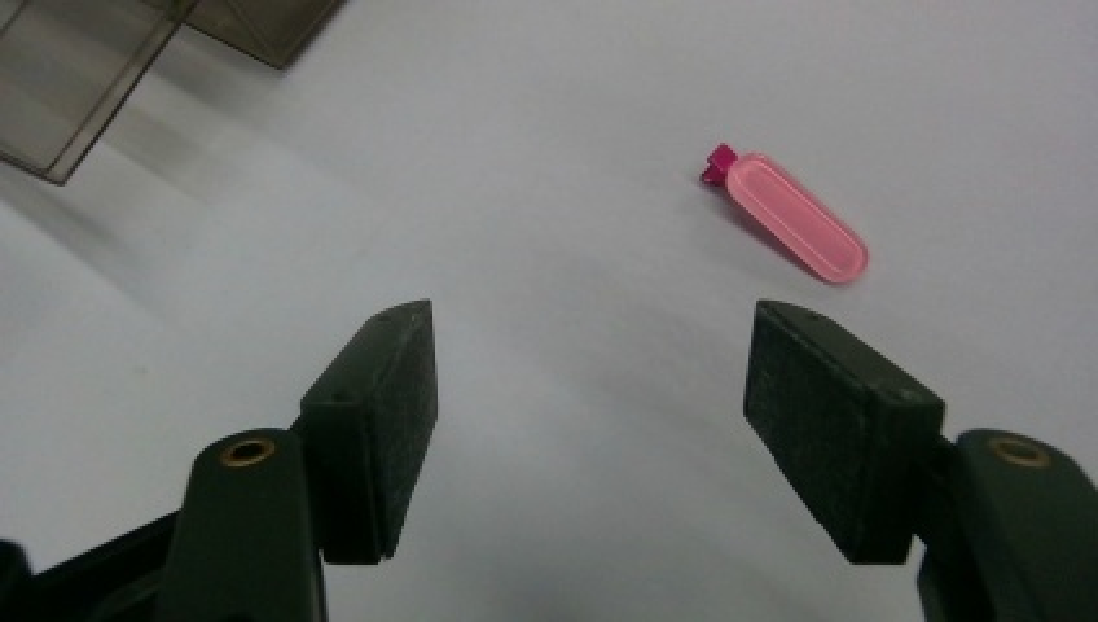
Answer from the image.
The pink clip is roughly 0.6 in across.
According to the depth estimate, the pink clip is 6.3 in from the camera.
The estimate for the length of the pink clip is 2.1 in.
